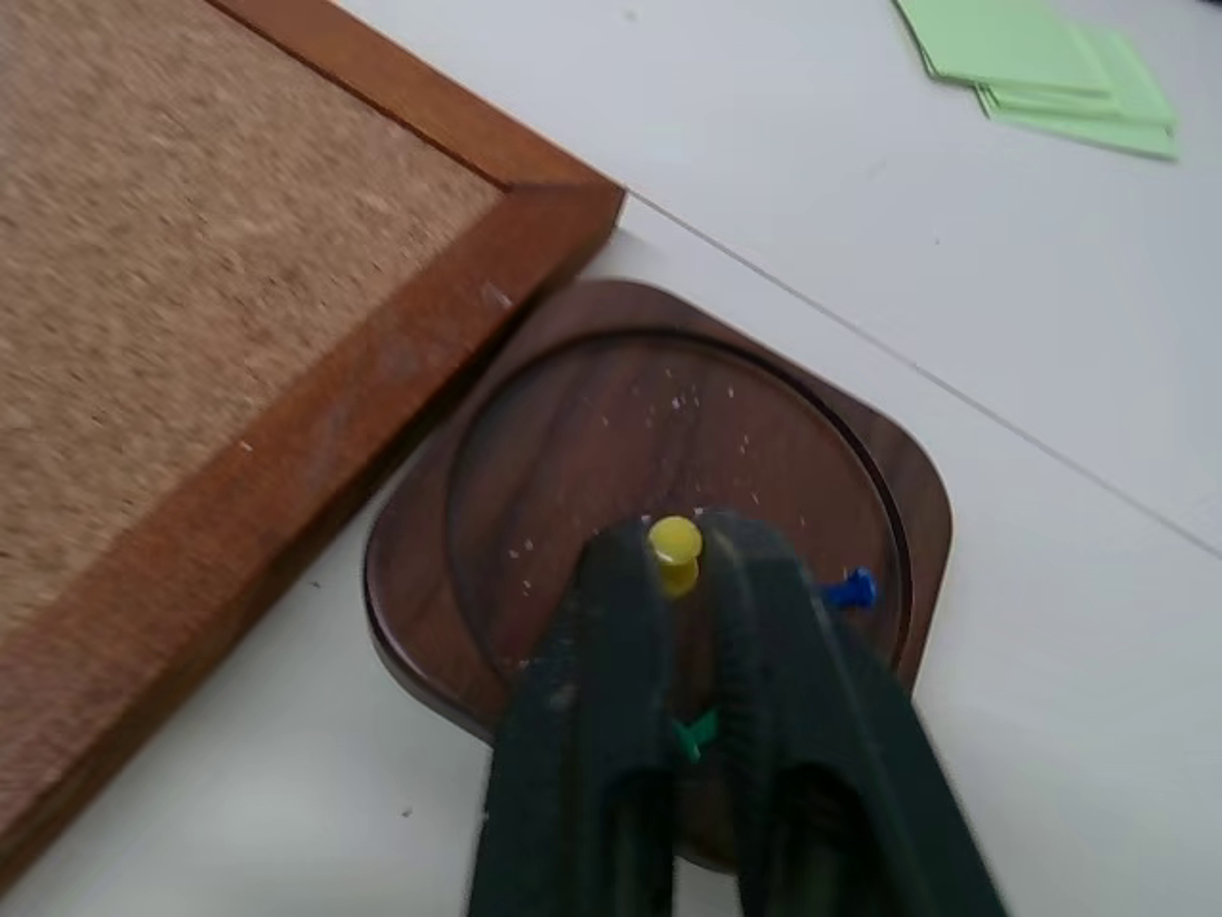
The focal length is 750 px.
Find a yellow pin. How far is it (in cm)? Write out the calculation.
Position in the image: (673, 545)
Opposite edges: (667, 516), (693, 590)
Size in pixels = sqrt((693 - 667)^2 + (590 - 516)^2) = 78 px
Real size: about 1.0 cm
Depth = focal length * real size / size in pixels = 750 * 1.0 / 78 = 9.6 cm
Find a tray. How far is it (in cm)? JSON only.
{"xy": [575, 449], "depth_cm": 13.0}
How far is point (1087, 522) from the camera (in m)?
0.17
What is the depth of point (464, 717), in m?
0.11
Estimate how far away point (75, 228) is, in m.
0.12
